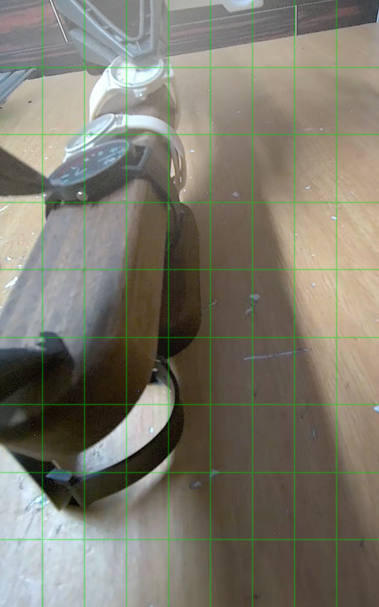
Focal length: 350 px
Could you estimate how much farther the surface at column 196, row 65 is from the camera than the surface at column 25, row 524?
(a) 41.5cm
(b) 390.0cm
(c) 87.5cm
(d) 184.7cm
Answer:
(a)
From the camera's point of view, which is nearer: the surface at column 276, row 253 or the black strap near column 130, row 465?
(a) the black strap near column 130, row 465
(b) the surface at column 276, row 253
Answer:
(a)
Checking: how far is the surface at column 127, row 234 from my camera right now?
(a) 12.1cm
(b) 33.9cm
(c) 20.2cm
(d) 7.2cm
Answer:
(a)
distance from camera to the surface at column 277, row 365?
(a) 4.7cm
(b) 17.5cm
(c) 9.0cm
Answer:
(b)
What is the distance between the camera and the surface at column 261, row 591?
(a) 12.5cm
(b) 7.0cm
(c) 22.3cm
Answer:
(a)
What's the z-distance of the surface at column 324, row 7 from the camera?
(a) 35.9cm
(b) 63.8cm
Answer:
(b)
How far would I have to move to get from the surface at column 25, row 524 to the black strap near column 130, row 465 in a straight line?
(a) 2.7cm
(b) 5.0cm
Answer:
(b)
